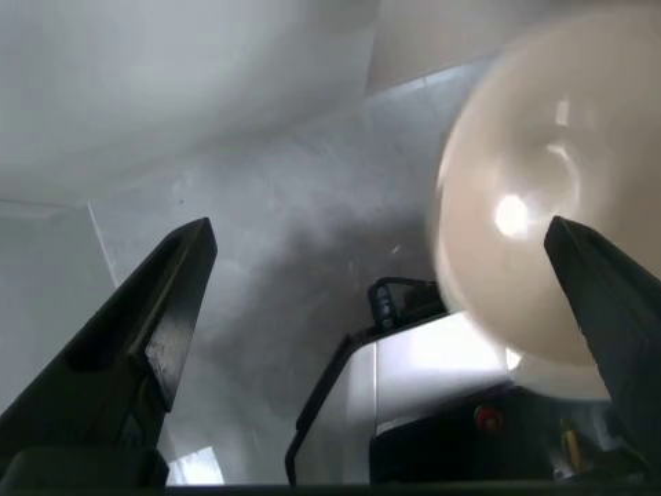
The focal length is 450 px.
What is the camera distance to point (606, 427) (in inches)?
18.76

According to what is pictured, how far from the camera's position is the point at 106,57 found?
0.916ft

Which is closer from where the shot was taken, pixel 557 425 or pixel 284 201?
pixel 557 425

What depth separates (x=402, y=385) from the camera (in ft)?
1.562

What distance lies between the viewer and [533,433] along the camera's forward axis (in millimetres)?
477

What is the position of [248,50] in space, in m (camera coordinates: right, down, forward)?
(-0.060, -0.145, 0.335)

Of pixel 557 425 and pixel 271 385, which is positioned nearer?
pixel 557 425

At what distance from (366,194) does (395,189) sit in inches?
1.81

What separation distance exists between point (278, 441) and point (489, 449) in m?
0.363

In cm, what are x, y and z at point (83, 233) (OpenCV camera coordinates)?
(-35.8, -2.1, 66.4)

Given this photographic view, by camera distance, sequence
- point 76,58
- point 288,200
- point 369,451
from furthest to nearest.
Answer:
point 288,200
point 369,451
point 76,58

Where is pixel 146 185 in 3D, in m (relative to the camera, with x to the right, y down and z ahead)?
(-0.278, -0.095, 0.693)

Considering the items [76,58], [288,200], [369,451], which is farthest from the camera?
[288,200]

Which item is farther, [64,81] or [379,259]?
[379,259]

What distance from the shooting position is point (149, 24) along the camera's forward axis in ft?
0.857

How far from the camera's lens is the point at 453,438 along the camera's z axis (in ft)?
1.559

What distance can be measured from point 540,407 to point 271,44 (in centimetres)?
44.7

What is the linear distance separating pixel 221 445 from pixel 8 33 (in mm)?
645

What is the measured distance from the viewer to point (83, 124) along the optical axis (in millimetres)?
359

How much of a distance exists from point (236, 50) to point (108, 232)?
1.538 ft

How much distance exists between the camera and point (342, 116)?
2.266 ft

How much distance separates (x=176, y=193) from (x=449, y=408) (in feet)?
1.616

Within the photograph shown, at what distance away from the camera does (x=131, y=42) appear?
272 mm
